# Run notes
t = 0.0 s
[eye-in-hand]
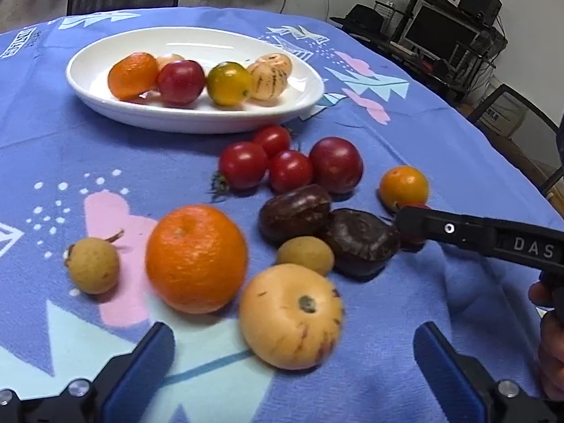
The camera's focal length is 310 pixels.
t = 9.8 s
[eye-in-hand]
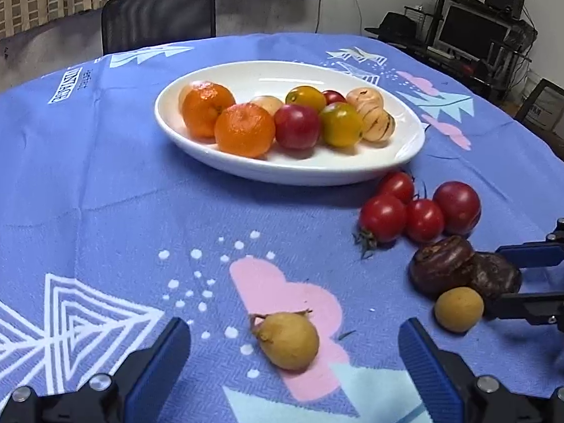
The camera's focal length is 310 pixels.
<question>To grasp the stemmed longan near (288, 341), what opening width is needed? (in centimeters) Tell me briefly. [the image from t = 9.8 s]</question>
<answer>Looks like 2.7 cm.</answer>
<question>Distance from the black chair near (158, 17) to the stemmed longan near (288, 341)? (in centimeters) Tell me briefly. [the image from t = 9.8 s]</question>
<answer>Roughly 114.8 cm.</answer>
